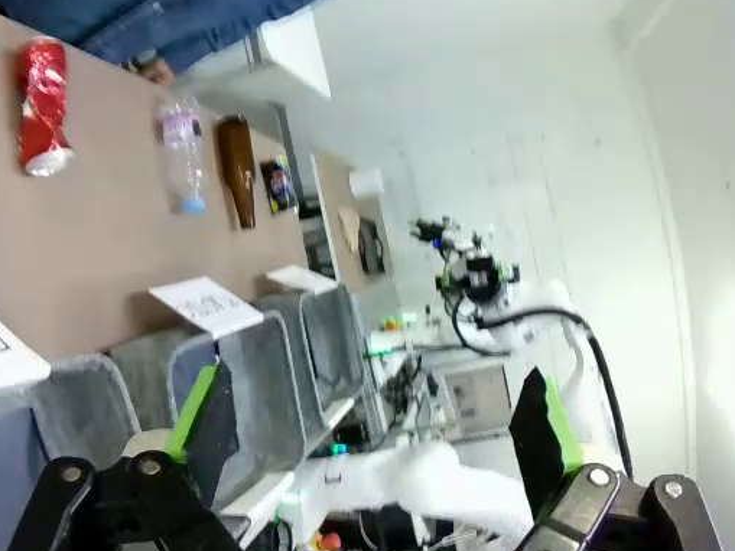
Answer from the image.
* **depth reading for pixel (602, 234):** 2.881 metres.
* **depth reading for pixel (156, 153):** 0.723 metres.
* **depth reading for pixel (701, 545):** 0.076 metres.
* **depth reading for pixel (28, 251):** 0.438 metres.
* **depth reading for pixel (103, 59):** 0.658 metres.
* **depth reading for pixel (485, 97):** 2.971 metres.
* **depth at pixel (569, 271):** 2.936 metres.
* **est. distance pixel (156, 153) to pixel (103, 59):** 0.169 metres.
